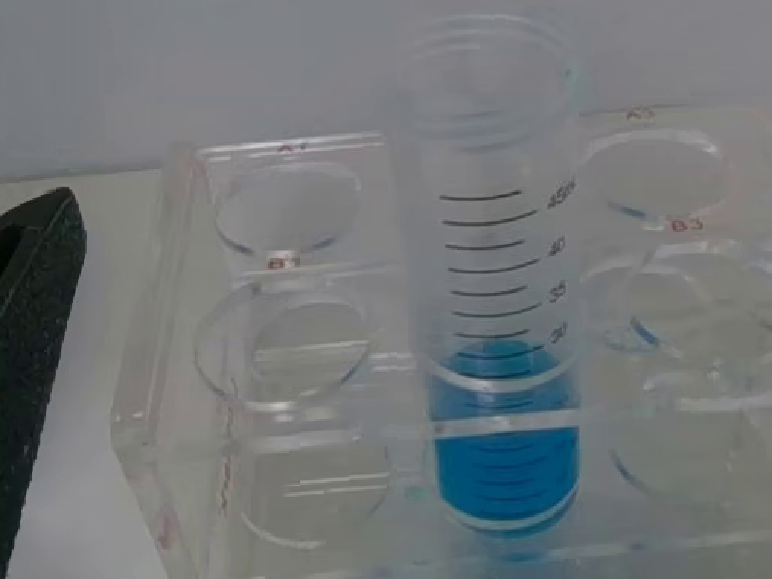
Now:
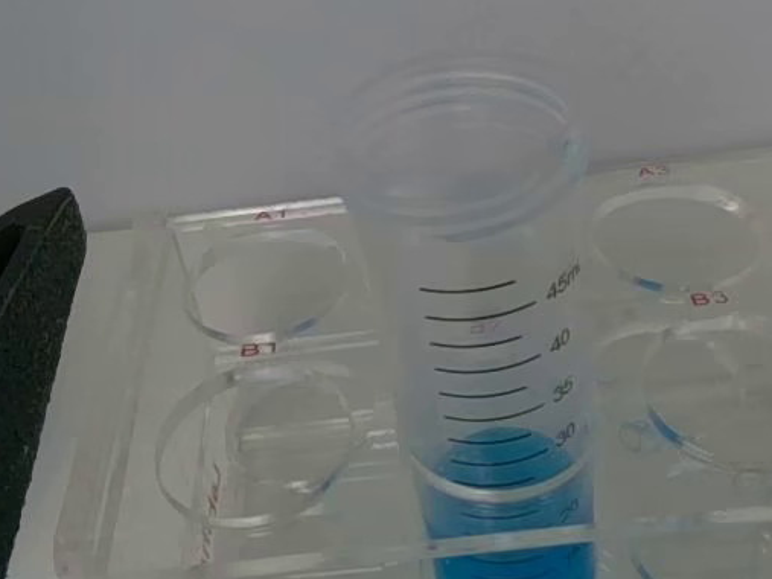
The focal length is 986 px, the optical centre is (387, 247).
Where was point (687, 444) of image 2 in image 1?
[663, 345]
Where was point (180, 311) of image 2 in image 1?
[198, 236]
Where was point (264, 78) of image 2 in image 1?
[279, 19]
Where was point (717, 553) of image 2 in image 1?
[687, 451]
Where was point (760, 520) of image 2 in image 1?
[725, 423]
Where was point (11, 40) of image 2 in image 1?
out of view
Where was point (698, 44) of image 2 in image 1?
out of view
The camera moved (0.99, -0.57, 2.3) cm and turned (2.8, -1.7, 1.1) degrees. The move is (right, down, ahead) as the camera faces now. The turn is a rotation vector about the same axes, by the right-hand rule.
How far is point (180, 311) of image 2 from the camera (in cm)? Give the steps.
Same point in image 1: (198, 236)
Lens distortion: small
With the camera's turn undone = (198, 236) rotated by (-2.8, 1.7, -1.1) degrees = (228, 287)
Parallax in x = 228 - 180 = 48 px
Pixels from centre = 228 - 387 = -159 px
Depth = (focal length · move right - pixels from centre · move ahead) / parallax = (986 · 0.99 - (-159) · 2.3) / 48 = (976.14 - (-365.7)) / 48 = 1341.84 / 48 = 28.0 cm
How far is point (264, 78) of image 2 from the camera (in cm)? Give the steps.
Same point in image 1: (279, 19)
Lens distortion: small
With the camera's turn undone = (279, 19) rotated by (-2.8, 1.7, -1.1) degrees = (306, 72)
Parallax in x = 306 - 264 = 42 px
Pixels from centre = 306 - 387 = -81 px
Depth = (focal length · move right - pixels from centre · move ahead) / parallax = (986 · 0.99 - (-81) · 2.3) / 42 = (976.14 - (-186.3)) / 42 = 1162.44 / 42 = 27.7 cm
